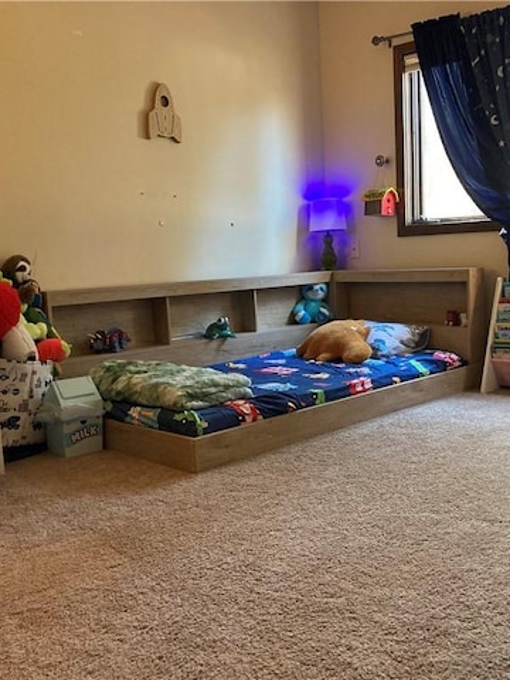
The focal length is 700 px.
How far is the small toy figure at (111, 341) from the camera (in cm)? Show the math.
Opposite edges: (88, 342), (130, 338)
Actual size ≈ 21.7 cm
Size in the image = √((130 - 88)² + (342 - 338)²) = 42 px
Distance = focal length × actual size / size in the image = 700 × 21.7 / 42 = 361.7 cm
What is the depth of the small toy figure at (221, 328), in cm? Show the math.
Opposite edges: (203, 335), (235, 335)
Actual size ≈ 18.6 cm
Size in the image = 235 - 203 = 32 px
Distance = focal length × actual size / size in the image = 700 × 18.6 / 32 = 406.9 cm
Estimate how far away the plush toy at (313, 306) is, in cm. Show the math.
Opposite edges: (317, 283), (317, 324)
Actual size ≈ 27.4 cm
Size in the image = 324 - 283 = 41 px
Distance = focal length × actual size / size in the image = 700 × 27.4 / 41 = 467.8 cm
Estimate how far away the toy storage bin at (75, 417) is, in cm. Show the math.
Opposite edges: (71, 377), (71, 457)
Actual size ≈ 33.8 cm
Size in the image = 457 - 377 = 80 px
Distance = focal length × actual size / size in the image = 700 × 33.8 / 80 = 295.7 cm
